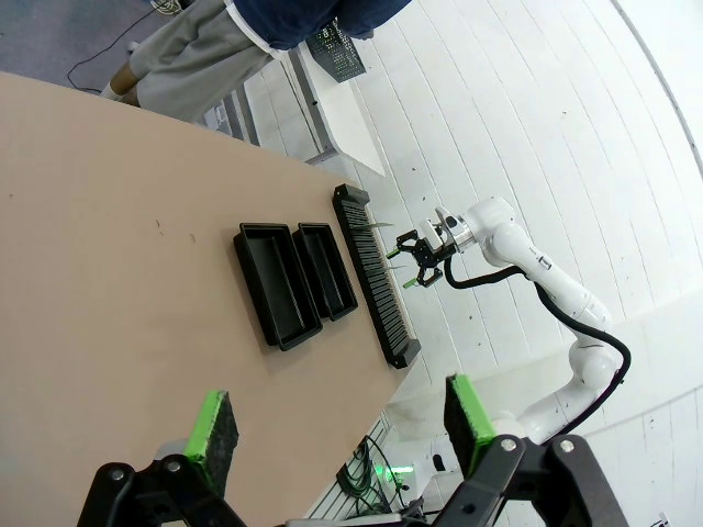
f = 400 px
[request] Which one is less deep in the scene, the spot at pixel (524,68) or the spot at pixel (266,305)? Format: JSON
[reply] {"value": "spot at pixel (266,305)"}
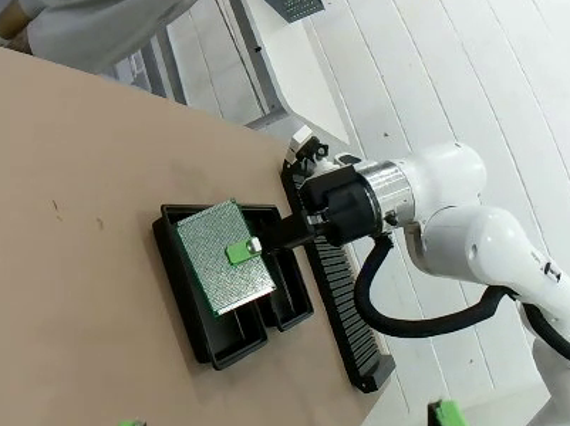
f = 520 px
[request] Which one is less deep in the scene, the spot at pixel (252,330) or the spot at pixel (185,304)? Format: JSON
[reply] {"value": "spot at pixel (185,304)"}
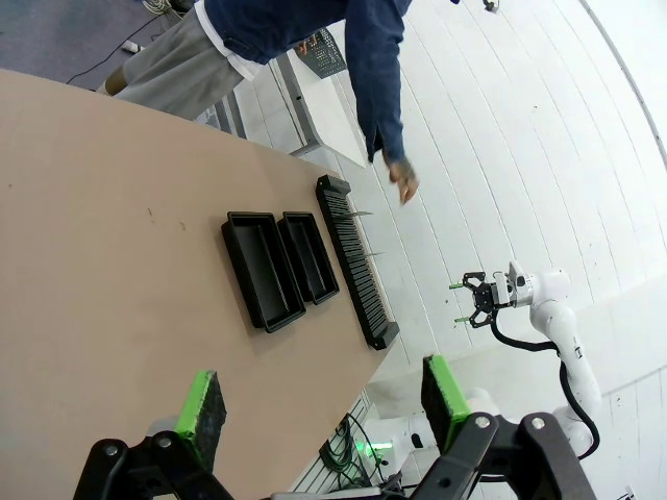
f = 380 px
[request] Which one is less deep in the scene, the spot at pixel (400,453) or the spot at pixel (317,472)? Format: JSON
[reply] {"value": "spot at pixel (317,472)"}
